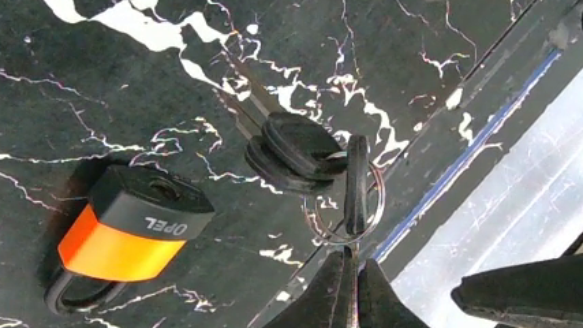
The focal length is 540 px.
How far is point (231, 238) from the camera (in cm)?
27.2
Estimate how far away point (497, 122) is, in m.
0.38
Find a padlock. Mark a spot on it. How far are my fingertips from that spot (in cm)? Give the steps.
Where the fingertips would meet: pixel (353, 262), depth ≈ 14.9 cm
Padlock: pixel (141, 216), depth ≈ 19.2 cm
Forward = object depth − fingertip depth = 19.2 − 14.9 = 4.3 cm
Right of the fingertips ≈ -7.7 cm
Down from the fingertips ≈ -1.1 cm
Straight-line distance = √(forward² + right² + down²) = √(4.3² + (-7.7)² + (-1.1)²) = 8.9 cm
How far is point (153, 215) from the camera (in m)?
0.19
